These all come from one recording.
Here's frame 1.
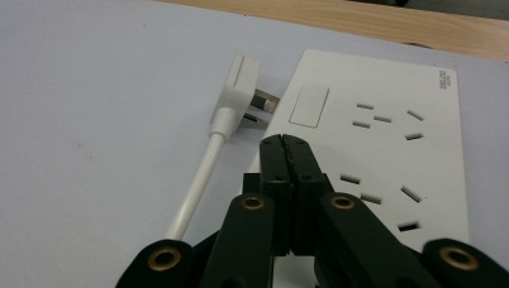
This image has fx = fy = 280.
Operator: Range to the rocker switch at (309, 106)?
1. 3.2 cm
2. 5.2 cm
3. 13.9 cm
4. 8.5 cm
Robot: 3.
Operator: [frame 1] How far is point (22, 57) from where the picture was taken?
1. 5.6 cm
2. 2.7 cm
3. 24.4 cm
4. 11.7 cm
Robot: 3.
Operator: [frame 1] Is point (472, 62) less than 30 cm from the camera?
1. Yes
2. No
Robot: 1.
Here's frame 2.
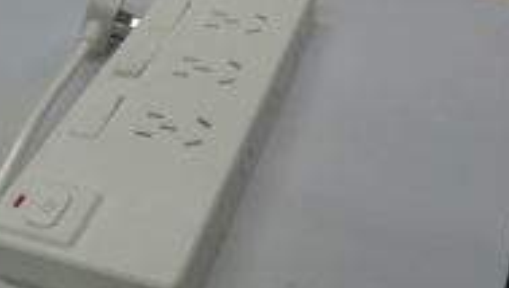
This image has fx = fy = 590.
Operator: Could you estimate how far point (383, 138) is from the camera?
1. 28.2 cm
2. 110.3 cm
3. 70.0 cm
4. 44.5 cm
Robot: 1.
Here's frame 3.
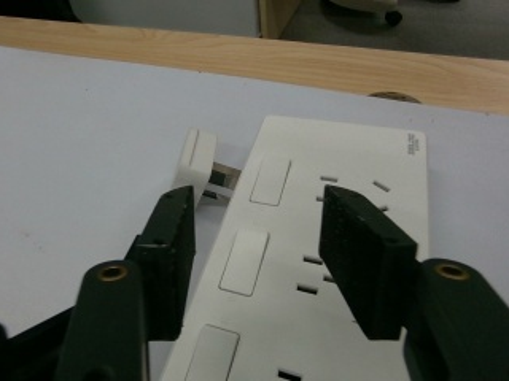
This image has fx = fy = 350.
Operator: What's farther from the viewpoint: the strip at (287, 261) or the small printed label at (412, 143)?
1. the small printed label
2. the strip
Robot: 1.
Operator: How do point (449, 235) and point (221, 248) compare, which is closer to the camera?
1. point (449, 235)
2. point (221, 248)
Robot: 2.
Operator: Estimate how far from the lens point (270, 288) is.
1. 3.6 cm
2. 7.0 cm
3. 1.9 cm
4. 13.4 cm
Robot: 4.
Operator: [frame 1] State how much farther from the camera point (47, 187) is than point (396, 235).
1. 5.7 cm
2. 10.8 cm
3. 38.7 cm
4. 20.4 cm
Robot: 1.
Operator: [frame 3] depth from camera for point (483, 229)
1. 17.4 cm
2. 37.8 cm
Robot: 1.
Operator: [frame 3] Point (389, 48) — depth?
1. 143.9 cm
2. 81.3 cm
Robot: 1.
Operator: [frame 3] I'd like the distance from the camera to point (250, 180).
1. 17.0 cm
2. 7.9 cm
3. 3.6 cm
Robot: 1.
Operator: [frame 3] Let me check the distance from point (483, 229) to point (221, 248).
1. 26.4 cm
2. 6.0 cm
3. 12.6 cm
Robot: 3.
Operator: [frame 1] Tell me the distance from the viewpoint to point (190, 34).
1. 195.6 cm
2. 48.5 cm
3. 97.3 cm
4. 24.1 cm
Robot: 4.
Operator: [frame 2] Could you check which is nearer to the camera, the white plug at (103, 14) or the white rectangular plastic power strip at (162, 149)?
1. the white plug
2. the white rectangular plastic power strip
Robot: 2.
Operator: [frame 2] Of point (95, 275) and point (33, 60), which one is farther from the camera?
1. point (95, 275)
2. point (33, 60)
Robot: 2.
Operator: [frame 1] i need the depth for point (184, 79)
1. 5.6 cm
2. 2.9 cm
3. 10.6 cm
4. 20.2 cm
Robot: 4.
